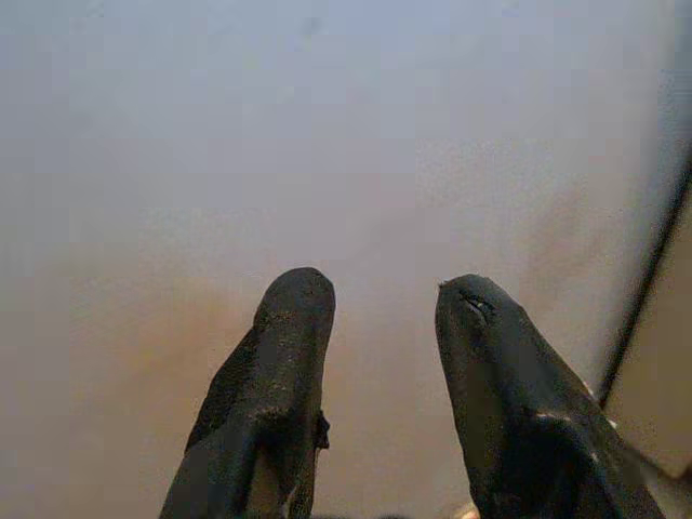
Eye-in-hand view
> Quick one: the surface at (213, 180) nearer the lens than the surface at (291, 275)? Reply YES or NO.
NO
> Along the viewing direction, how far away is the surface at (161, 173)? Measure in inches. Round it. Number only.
7
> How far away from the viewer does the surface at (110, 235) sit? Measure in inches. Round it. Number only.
7
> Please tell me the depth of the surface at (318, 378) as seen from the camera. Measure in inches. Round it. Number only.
3
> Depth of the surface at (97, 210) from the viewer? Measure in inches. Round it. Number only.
7
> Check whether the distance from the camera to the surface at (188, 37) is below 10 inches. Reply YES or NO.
YES
